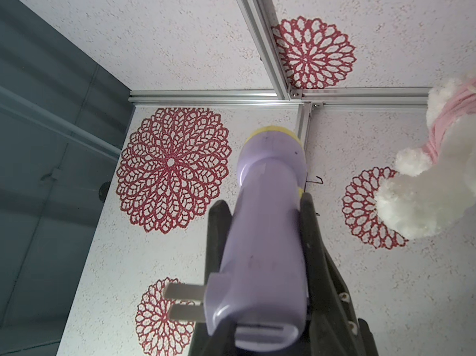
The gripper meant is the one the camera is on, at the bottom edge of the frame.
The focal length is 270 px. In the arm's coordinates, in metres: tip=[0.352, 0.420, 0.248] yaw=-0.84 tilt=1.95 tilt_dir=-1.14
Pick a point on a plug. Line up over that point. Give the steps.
Plug: pixel (190, 292)
Where the gripper would land: (274, 334)
Offset right in the image ≈ -0.003 m
Offset up in the image ≈ -0.008 m, after correcting for the viewing angle (in raw pixels, the point is above the landing spot)
Image right, in the arm's axes = (cos(yaw), sin(yaw)) = (cos(-0.84), sin(-0.84)) = (0.667, -0.745)
Image up, in the arm's axes = (-sin(yaw), cos(yaw)) = (0.745, 0.667)
Move = offset right × image right + offset up × image up = -0.003 × (0.667, -0.745) + (-0.008) × (0.745, 0.667) = (-0.008, -0.003) m
Goal = tip + move = (0.352, 0.420) + (-0.008, -0.003) = (0.344, 0.417) m
Distance to move = √((-0.008)² + (-0.003)²) = 0.009 m
Lined up to begin with (within 0.02 m)? 0.009 < 0.02, so yes
